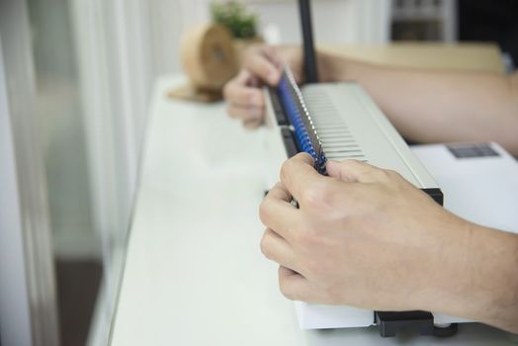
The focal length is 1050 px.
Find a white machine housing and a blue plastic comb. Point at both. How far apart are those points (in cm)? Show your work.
White machine housing: pixel (339, 143), depth ~ 112.7 cm
Blue plastic comb: pixel (301, 120), depth ~ 116.4 cm
Offset in the image plane ~ 4.8 cm
Depth offset = 116.4 - 112.7 = 3.7 cm
Straight-line distance = sqrt(offset in the image plane**2 + depth offset**2) = sqrt(4.8**2 + 3.7**2) = 6.1 cm
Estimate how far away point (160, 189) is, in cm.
140.0
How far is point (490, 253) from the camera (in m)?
0.95
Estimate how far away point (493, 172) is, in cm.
122.9
